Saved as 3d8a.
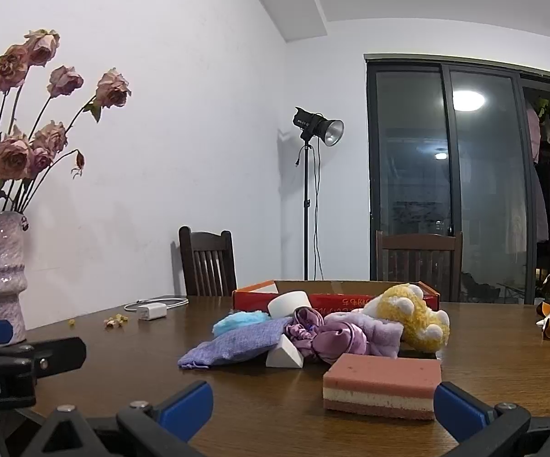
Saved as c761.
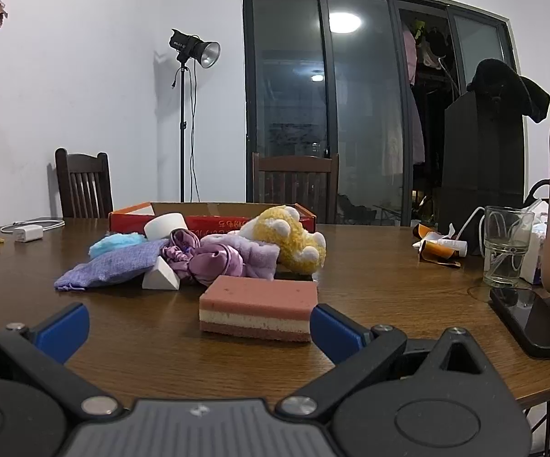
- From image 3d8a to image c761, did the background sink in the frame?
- No
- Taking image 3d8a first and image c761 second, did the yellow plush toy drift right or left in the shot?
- Left
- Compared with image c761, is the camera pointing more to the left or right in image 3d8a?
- Left
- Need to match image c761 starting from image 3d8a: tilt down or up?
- Down
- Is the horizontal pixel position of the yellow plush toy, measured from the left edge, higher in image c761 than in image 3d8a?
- No
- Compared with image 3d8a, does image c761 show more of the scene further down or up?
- Down
